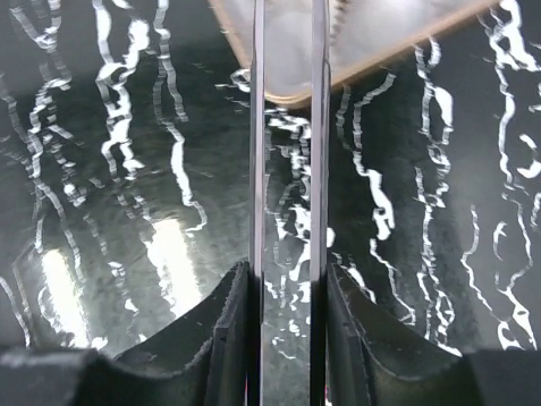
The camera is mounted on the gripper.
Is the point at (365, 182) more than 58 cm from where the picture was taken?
No.

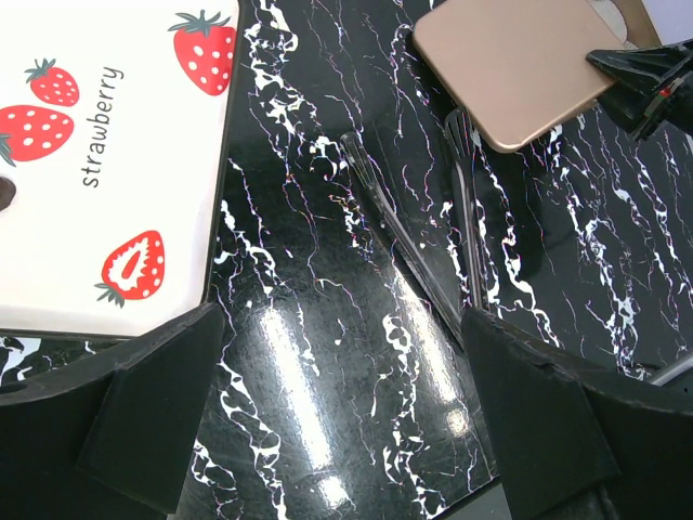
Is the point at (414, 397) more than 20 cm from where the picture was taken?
Yes.

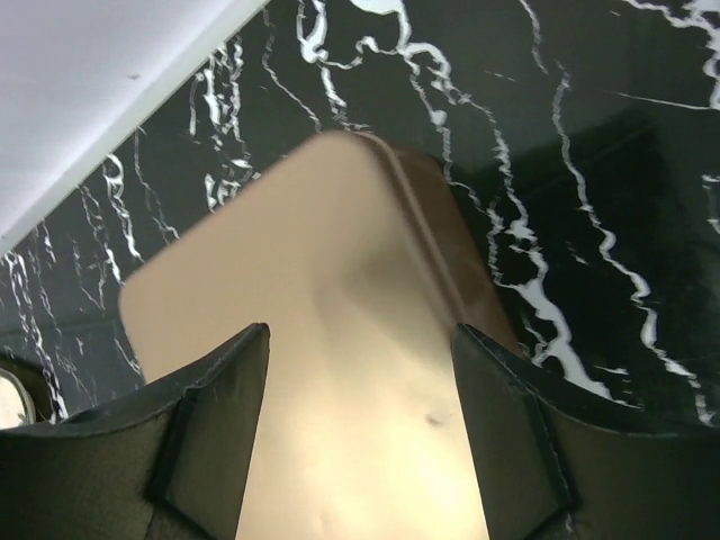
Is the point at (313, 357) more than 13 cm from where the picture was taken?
Yes.

